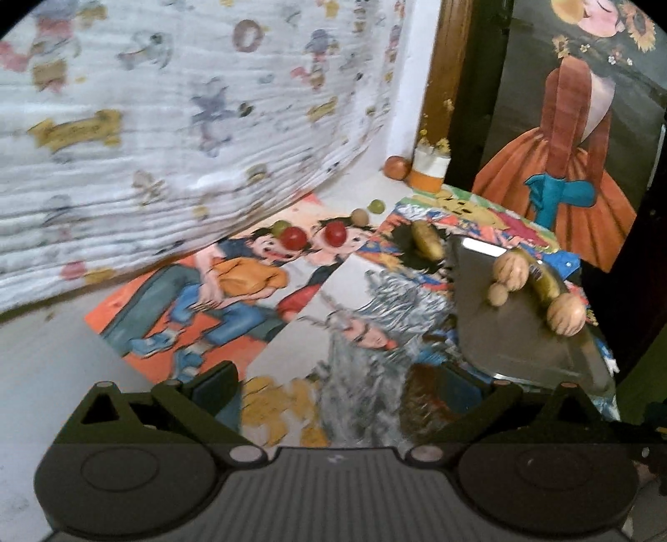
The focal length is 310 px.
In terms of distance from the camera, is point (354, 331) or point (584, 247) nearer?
point (354, 331)

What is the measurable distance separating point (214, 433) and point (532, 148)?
3.470ft

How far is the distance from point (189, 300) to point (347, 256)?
0.645ft

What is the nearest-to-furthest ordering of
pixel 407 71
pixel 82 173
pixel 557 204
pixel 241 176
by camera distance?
pixel 82 173
pixel 241 176
pixel 407 71
pixel 557 204

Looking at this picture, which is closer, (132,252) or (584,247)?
(132,252)

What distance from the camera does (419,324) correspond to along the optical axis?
29.3 cm

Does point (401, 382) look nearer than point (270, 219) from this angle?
Yes

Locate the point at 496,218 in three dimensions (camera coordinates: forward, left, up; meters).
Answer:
(0.633, -0.369, 0.163)

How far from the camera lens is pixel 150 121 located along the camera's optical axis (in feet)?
0.595

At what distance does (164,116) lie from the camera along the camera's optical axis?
19.0 centimetres

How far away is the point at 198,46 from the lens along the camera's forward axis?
17.6 cm

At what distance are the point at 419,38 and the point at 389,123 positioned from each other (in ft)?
0.861

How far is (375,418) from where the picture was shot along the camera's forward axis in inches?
7.58

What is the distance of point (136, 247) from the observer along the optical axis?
22.8 centimetres

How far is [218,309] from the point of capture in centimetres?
26.3

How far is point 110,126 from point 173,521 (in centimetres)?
23.7

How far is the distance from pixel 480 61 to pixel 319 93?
73.7 centimetres

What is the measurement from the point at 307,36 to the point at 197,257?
0.286m

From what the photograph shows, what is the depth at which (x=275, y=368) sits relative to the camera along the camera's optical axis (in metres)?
0.217

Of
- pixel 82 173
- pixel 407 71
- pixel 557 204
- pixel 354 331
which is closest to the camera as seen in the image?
pixel 82 173

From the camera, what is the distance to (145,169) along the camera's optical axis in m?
0.200

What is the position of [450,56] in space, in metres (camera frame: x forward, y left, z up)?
(0.568, -0.283, 0.577)

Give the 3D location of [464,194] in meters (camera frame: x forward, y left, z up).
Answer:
(0.712, -0.325, 0.240)
